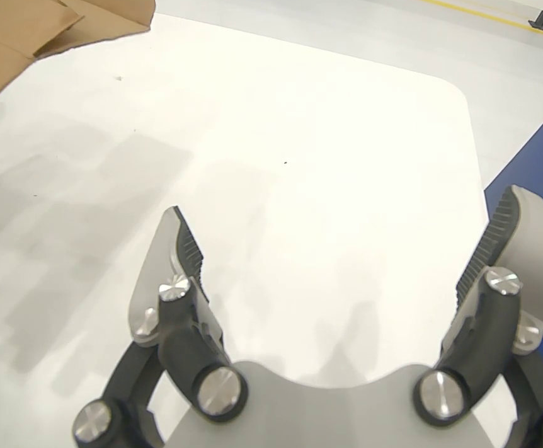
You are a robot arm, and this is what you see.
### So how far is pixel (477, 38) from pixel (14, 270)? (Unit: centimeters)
They're about 274.1 cm apart.

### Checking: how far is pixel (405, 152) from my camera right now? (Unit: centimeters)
Somewhere near 34.7 cm.

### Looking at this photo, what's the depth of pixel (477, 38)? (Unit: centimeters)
Its depth is about 188.0 cm.

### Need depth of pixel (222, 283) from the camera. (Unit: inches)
It's 10.4 in away.

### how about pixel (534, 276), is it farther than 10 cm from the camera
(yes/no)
No.

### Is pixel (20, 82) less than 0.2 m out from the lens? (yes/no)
No.

